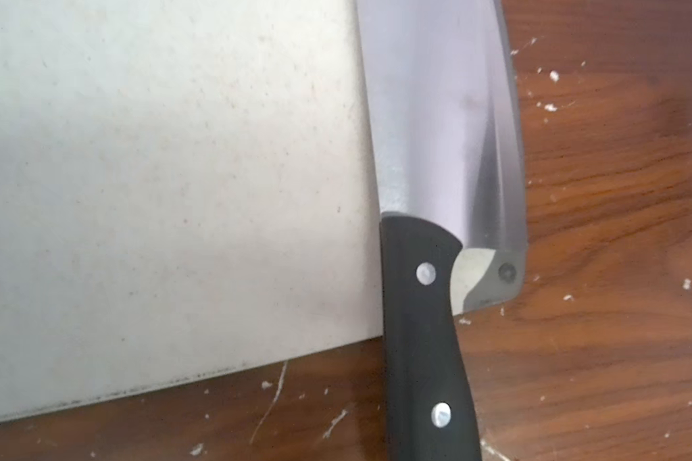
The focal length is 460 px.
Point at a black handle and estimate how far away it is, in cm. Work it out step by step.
Location: (433, 437)
Edges: (386, 423), (474, 411)
Size in the image = sqrt((474 - 386)^2 + (423 - 411)^2) = 89 px
True size ≈ 3.2 cm
Distance from the camera = focal length * true size / size in the image = 460 * 3.2 / 89 = 16.5 cm
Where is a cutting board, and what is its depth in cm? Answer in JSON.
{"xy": [68, 200], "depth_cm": 15.4}
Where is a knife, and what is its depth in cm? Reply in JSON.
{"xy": [433, 37], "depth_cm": 19.5}
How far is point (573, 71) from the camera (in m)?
0.22
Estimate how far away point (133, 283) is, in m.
0.16
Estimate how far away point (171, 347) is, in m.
0.16
